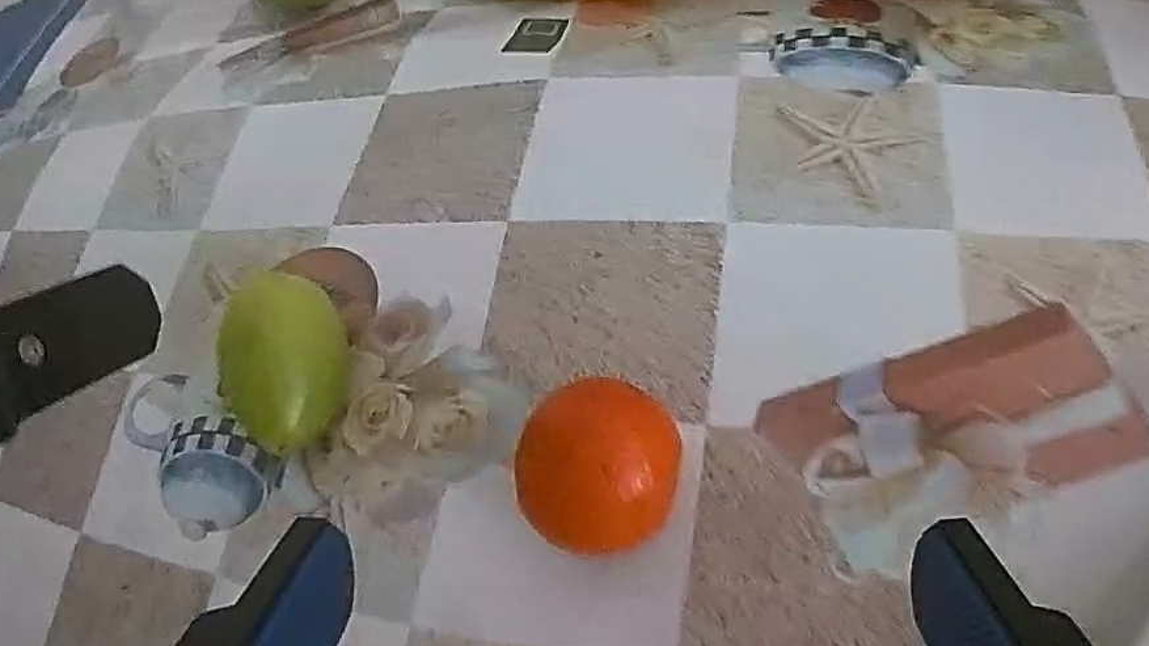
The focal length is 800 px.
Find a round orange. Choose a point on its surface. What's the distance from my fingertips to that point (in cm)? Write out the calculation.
Where the fingertips would meet: pixel (633, 534), depth ≈ 12.9 cm
Round orange: pixel (598, 461), depth ≈ 16.4 cm
Forward = object depth − fingertip depth = 16.4 − 12.9 = 3.5 cm
Right of the fingertips ≈ -0.7 cm
Down from the fingertips ≈ -0.6 cm
Straight-line distance = √(forward² + right² + down²) = √(3.5² + (-0.7)² + (-0.6)²) = 3.6 cm
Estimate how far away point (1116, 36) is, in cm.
24.5
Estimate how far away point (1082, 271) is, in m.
0.199
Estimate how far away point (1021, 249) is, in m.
0.207
